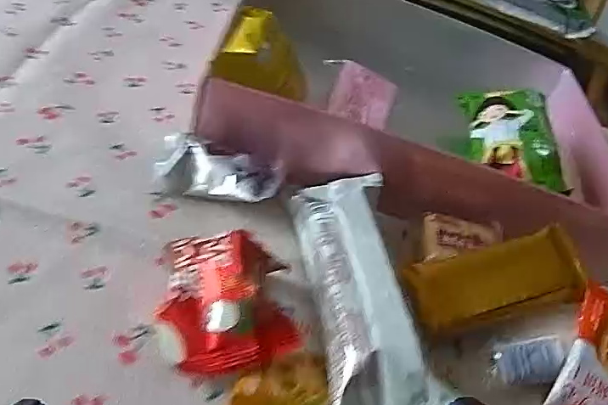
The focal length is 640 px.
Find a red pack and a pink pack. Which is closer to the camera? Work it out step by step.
Red pack: pixel (219, 306), depth: about 21.3 cm
Pink pack: pixel (363, 93), depth: about 33.3 cm
Depths: 21.3 < 33.3
Closer: red pack
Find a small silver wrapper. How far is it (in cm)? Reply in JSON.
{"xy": [215, 174], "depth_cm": 28.3}
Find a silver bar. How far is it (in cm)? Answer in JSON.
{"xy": [355, 301], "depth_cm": 21.7}
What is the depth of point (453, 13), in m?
1.026
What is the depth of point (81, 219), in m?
0.264
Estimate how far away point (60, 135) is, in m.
0.301
